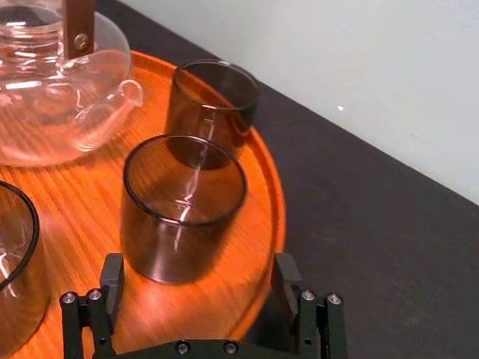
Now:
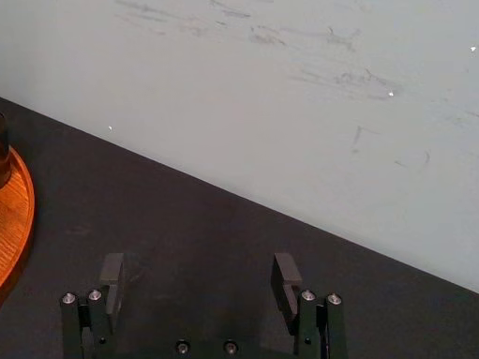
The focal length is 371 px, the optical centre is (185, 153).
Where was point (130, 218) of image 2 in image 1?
[384, 232]
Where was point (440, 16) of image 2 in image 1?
out of view
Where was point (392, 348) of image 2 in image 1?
out of view
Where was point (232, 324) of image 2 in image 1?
out of view
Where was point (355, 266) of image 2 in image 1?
out of view
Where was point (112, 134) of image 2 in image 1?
[342, 116]
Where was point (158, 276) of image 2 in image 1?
[440, 325]
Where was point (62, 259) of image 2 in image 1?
[313, 269]
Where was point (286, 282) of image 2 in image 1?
on the gripper
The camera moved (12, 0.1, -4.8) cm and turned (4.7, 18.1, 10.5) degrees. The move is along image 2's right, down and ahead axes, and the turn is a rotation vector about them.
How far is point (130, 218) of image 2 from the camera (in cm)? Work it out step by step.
In image 1: (384, 232)
Lens distortion: small
Without the rotation = (384, 232) rotated by (-4.7, -18.1, -10.5) degrees = (266, 230)
Disparity in x = 266 - 130 = 136 px
Pixels from centre = 266 - 185 = 81 px
Depth = (focal length * move right - pixels from centre * move ahead) / disparity = (371 * 12 - 81 * (-4.8)) / 136 = (4452 - (-388.8)) / 136 = 4840.8 / 136 = 35.6 cm
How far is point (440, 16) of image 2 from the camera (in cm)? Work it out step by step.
In image 1: out of view, so can't triangulate
Depth ~ 28.1 cm
